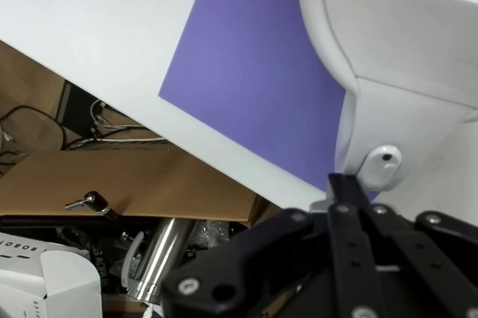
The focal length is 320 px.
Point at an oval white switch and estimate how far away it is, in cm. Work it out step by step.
Pixel: (382, 164)
Endpoints: (363, 160), (395, 174)
Apparent span = √((395 − 363)² + (174 − 160)²) = 35 px
Real span ≈ 1.8 cm
Depth = focal length × real span / apparent span = 320 × 1.8 / 35 = 16.5 cm
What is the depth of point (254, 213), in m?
0.74
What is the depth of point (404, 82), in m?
0.13
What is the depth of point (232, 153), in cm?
36.0
